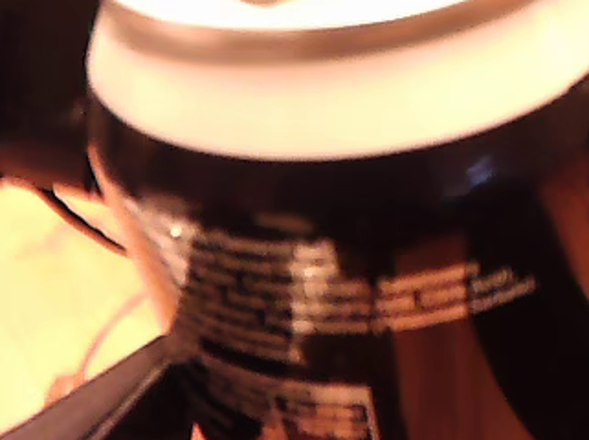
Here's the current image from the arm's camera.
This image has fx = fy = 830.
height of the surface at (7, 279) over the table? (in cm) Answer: 0.0 centimeters
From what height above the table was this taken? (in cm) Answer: 26.7 centimeters
